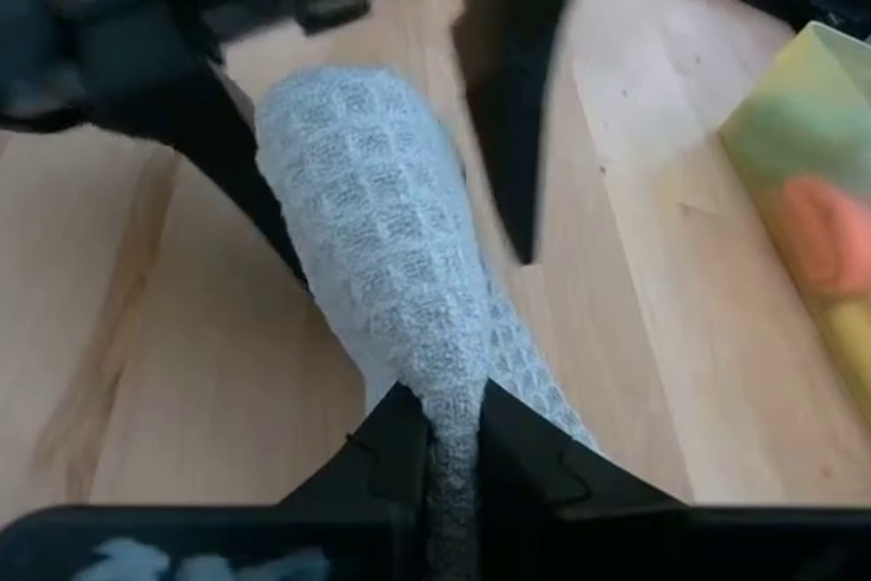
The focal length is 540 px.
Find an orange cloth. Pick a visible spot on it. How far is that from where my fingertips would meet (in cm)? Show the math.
Where the fingertips would meet: pixel (441, 395), depth ≈ 10.9 cm
Orange cloth: pixel (853, 246), depth ≈ 24.4 cm
Forward = object depth - fingertip depth = 24.4 - 10.9 = 13.5 cm
Right of the fingertips ≈ 20.1 cm
Down from the fingertips ≈ -4.4 cm
Distance = sqrt(forward^2 + right^2 + down^2) = sqrt(13.5^2 + 20.1^2 + (-4.4)^2) = 24.6 cm
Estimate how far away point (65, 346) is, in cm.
13.5
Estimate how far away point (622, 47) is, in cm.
34.4
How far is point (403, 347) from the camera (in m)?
0.089
